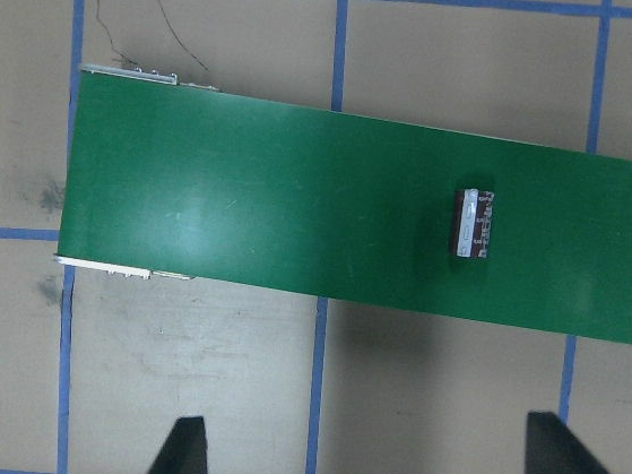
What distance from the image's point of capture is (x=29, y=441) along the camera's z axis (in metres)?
0.509

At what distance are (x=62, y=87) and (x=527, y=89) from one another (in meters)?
0.433

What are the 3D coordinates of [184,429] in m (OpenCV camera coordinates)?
(-0.034, 0.050, 0.138)

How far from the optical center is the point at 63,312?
501mm

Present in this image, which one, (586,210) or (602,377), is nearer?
(586,210)

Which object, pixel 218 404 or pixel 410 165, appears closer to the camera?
pixel 410 165

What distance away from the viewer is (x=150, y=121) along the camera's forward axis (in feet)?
1.375

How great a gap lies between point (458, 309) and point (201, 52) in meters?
0.326

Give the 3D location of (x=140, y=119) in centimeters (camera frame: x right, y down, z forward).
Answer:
(-14.0, -9.4, 41.9)

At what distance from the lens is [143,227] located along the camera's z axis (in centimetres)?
42.3

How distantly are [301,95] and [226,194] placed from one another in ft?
0.430

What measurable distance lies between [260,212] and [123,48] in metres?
0.214

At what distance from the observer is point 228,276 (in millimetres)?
424

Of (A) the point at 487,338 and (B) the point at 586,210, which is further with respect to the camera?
(A) the point at 487,338

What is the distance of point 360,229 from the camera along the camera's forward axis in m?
0.423

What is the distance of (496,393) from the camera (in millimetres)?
505

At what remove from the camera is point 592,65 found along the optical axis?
48.5 cm

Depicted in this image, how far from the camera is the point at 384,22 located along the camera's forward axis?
48.3 centimetres

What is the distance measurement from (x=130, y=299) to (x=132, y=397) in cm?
9.6

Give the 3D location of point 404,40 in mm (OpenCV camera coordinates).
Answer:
(82, -183, 484)

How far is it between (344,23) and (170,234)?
250 millimetres
